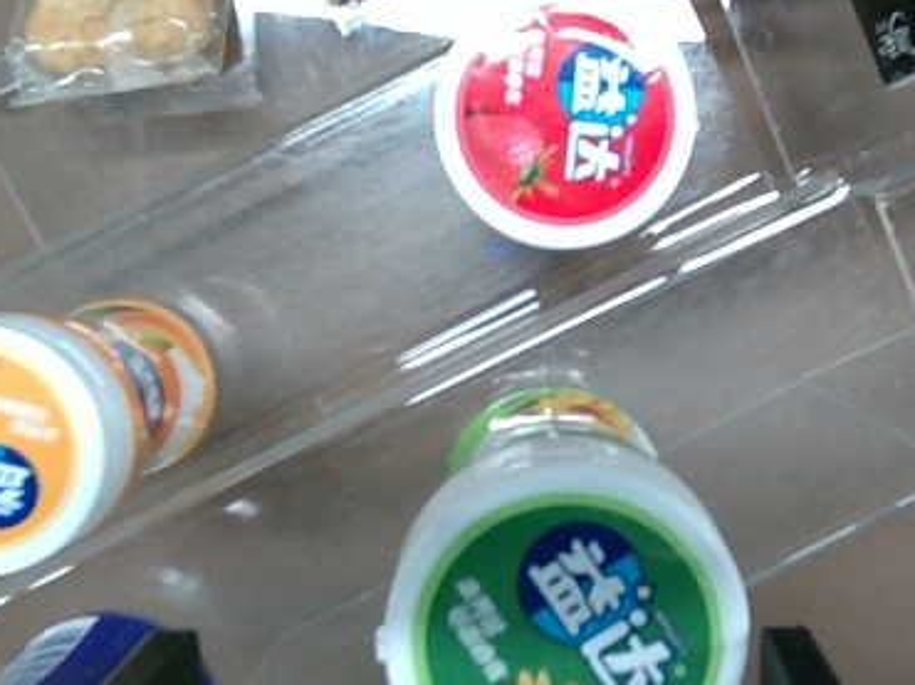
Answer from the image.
Input: Should the hand be moved left or right to match up with the green gum?
Output: right
